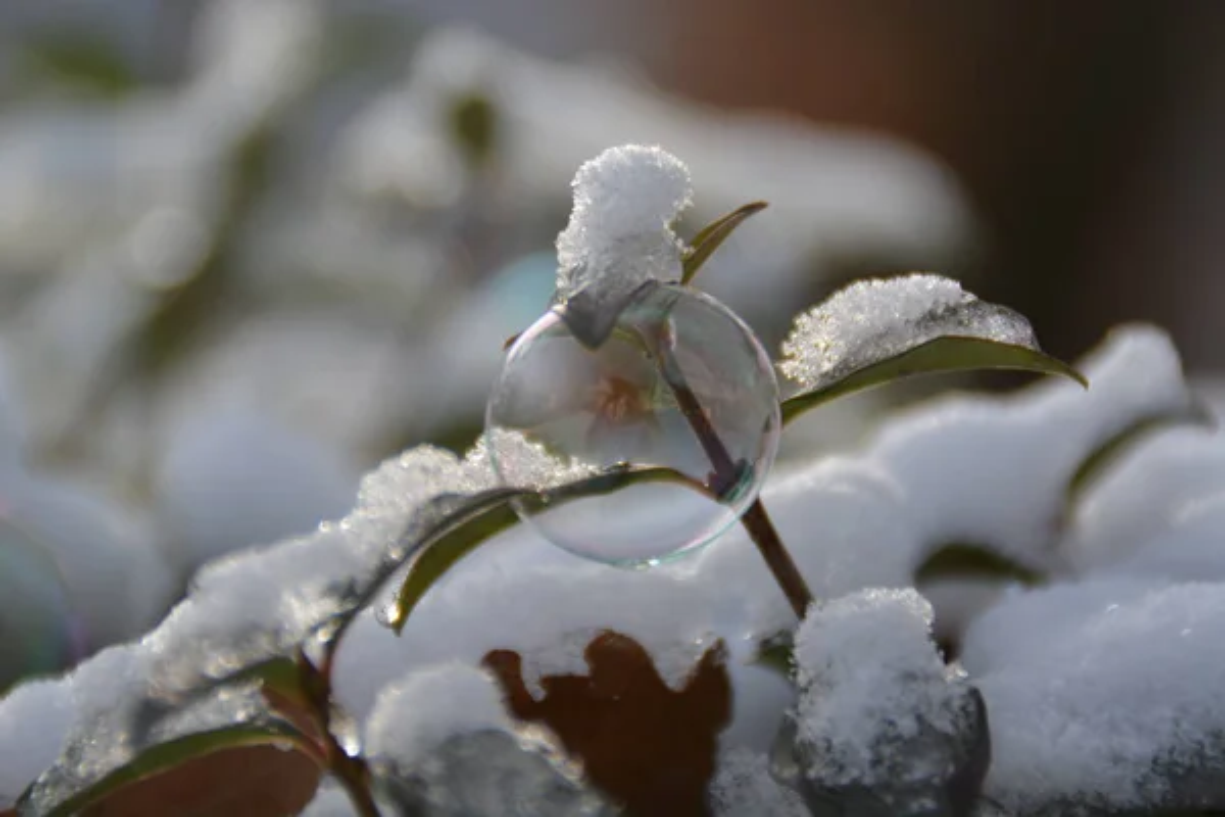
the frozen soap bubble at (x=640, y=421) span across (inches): 1.5
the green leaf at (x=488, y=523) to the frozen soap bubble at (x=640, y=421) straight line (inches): 1.0
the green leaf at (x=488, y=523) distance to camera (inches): 11.3
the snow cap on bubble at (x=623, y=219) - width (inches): 0.6
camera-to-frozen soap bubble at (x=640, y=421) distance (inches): 11.8
